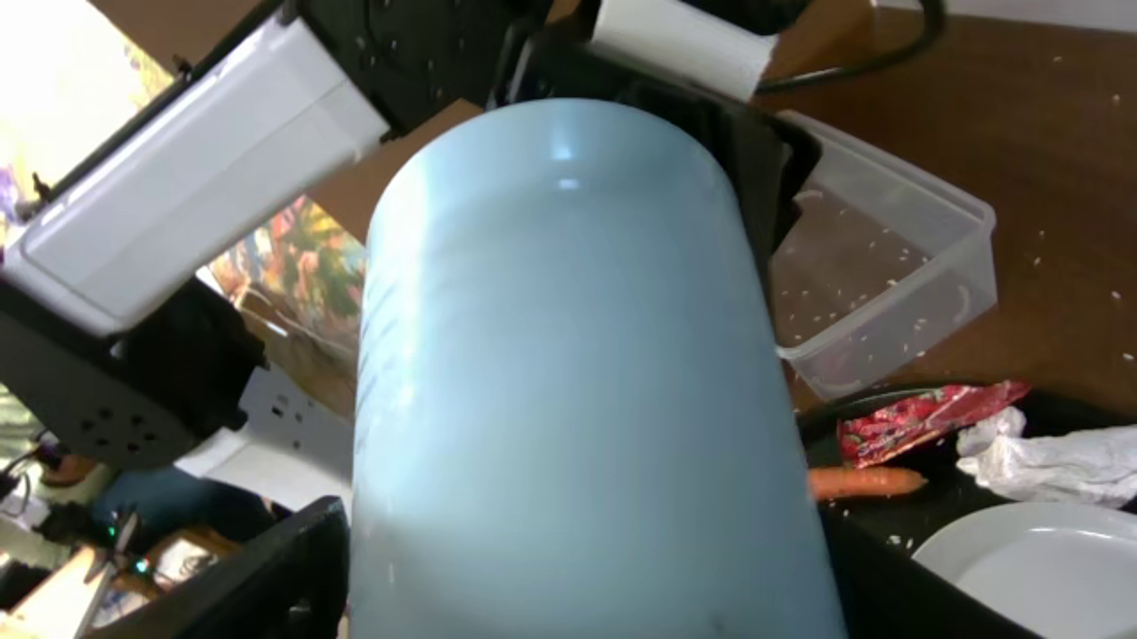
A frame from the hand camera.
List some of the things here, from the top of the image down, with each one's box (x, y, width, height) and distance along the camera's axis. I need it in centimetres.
- clear plastic container: [771, 112, 226, 287]; 56.7 cm
- black tray: [798, 380, 339, 176]; 40.3 cm
- red candy wrapper: [839, 382, 191, 87]; 44.8 cm
- white crumpled tissue: [958, 406, 179, 102]; 35.0 cm
- orange carrot: [808, 467, 118, 34]; 43.1 cm
- white plate: [913, 504, 224, 135]; 34.3 cm

